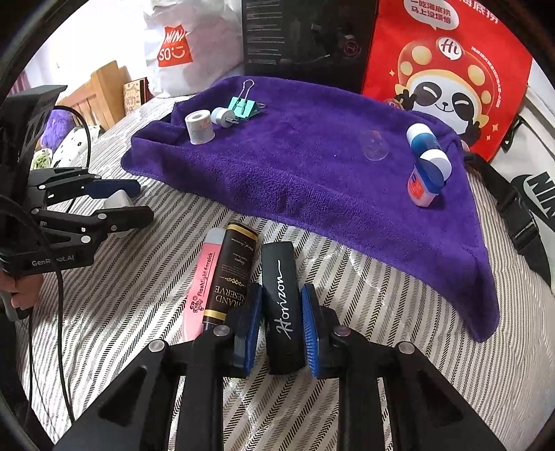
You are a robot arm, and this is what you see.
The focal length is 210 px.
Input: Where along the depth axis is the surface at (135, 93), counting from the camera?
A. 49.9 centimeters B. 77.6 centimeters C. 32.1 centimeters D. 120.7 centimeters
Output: A.
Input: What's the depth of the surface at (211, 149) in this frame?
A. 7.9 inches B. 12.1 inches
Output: A.
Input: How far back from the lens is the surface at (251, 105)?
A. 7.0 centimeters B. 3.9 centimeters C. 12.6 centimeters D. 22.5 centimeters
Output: D.
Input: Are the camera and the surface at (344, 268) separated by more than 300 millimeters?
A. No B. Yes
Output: A.
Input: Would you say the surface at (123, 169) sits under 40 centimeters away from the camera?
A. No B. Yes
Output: B.
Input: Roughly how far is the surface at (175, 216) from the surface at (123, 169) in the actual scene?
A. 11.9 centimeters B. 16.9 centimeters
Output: A.
